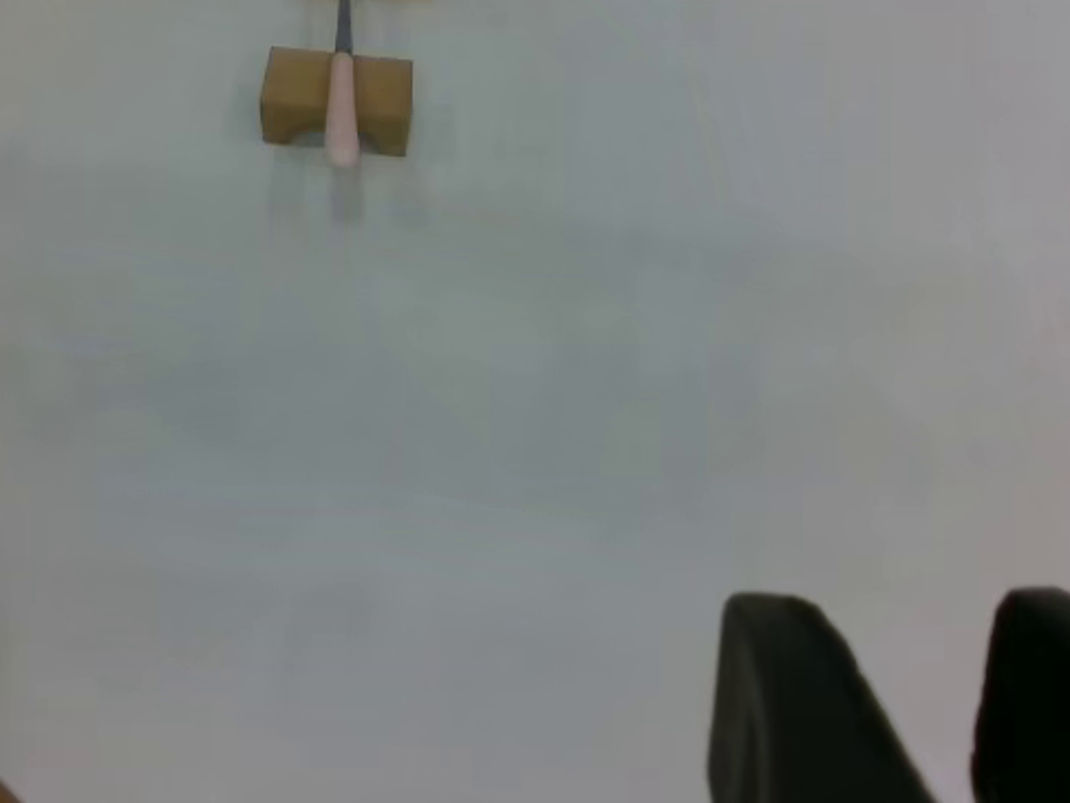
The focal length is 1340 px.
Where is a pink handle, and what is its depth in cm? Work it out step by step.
Location: (343, 133)
Edges: (341, 54), (341, 166)
Apparent size = 166 - 54 = 112 px
Actual size ≈ 4.0 cm
Depth = focal length × actual size / apparent size = 1340 × 4.0 / 112 = 47.9 cm
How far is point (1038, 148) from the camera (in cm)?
48.7
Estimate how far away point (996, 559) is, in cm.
41.4
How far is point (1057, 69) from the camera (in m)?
0.504
